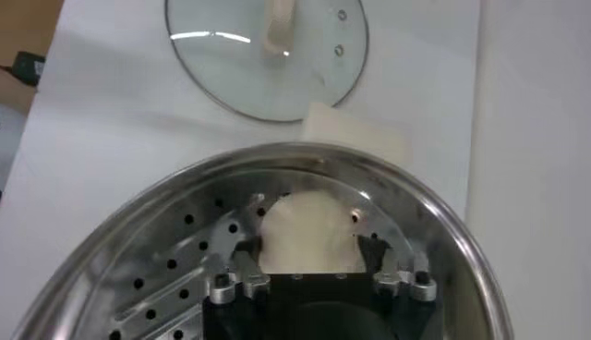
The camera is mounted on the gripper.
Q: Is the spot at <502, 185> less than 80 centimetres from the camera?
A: Yes
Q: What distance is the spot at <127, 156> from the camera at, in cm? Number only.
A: 35.9
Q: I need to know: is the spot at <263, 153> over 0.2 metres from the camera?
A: Yes
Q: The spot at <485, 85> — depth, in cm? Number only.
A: 51.1
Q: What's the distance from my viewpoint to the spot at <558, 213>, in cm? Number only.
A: 51.9
